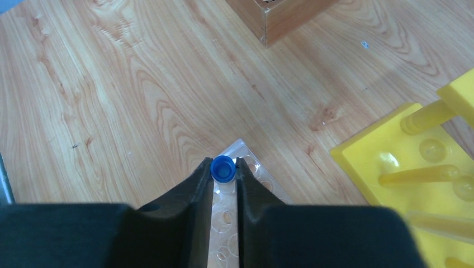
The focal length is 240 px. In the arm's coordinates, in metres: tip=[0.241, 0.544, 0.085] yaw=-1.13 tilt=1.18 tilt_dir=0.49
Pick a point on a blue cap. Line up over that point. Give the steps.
Blue cap: at (222, 166)
Where the gripper would land: (225, 164)
Error right in the image ≈ 0.003 m
Error up in the image ≈ -0.006 m
Image right, in the arm's axes = (cos(yaw), sin(yaw)) = (cos(-1.13), sin(-1.13)) = (0.427, -0.904)
Image up, in the arm's axes = (-sin(yaw), cos(yaw)) = (0.904, 0.427)
Move = error right × image right + error up × image up = 0.003 × (0.427, -0.904) + (-0.006) × (0.904, 0.427) = (-0.004, -0.005) m
Goal = tip + move = (0.241, 0.544) + (-0.004, -0.005) = (0.237, 0.539) m
Distance to move = √((-0.004)² + (-0.005)²) = 0.006 m
Lined up already (within 0.02 m)? 0.006 < 0.02, so yes
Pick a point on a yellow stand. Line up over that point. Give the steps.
Yellow stand: at (403, 161)
Where the gripper would land: (225, 164)
Error right in the image ≈ 0.126 m
Error up in the image ≈ 0.006 m
Image right, in the arm's axes = (cos(yaw), sin(yaw)) = (cos(-1.13), sin(-1.13)) = (0.427, -0.904)
Image up, in the arm's axes = (-sin(yaw), cos(yaw)) = (0.904, 0.427)
Move = error right × image right + error up × image up = 0.126 × (0.427, -0.904) + 0.006 × (0.904, 0.427) = (0.059, -0.111) m
Goal = tip + move = (0.241, 0.544) + (0.059, -0.111) = (0.300, 0.433) m
Distance to move = √(0.059² + (-0.111)²) = 0.126 m
Lined up already (within 0.02 m)? 0.126 ≥ 0.02, so no
